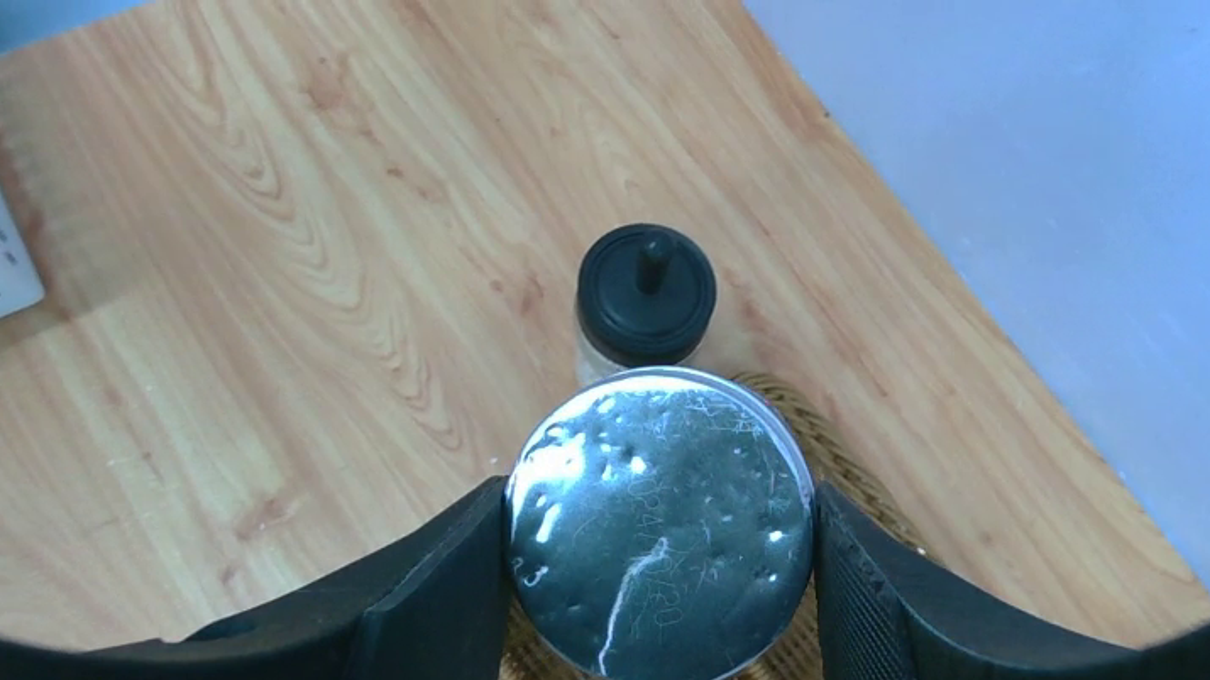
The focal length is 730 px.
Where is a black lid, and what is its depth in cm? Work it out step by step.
Position in the image: (645, 274)
Edge pixels: (577, 295), (715, 295)
Size in the image = 715 − 577 = 138 px
Physical size ≈ 6.0 cm
Depth = focal length × physical size / size in the image = 730 × 6.0 / 138 = 31.7 cm
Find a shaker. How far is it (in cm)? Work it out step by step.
Position in the image: (659, 482)
Edge pixels: (506, 529), (811, 529)
Size in the image = 811 − 506 = 305 px
Physical size ≈ 5.4 cm
Depth = focal length × physical size / size in the image = 730 × 5.4 / 305 = 12.9 cm
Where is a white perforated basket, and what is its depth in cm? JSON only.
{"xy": [12, 288], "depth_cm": 36.3}
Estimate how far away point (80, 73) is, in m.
0.424
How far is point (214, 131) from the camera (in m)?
0.426
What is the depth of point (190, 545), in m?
0.362
